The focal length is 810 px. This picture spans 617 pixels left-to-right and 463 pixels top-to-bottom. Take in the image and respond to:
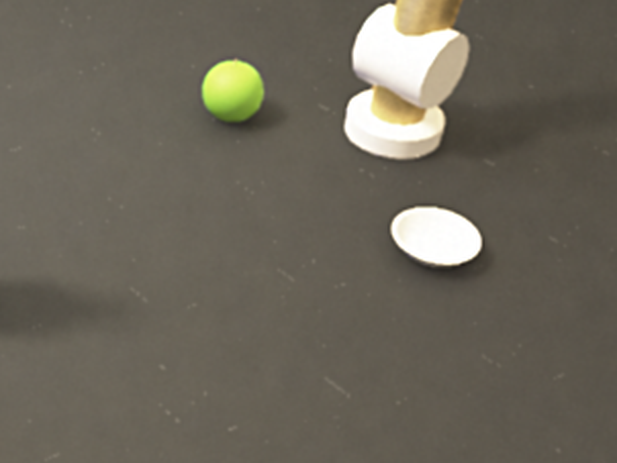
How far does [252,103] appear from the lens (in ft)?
3.58

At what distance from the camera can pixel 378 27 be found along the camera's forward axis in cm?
105.1

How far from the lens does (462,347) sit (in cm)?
84.1

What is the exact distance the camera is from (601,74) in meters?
1.35

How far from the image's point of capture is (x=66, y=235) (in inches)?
35.35

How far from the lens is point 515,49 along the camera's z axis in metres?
1.39
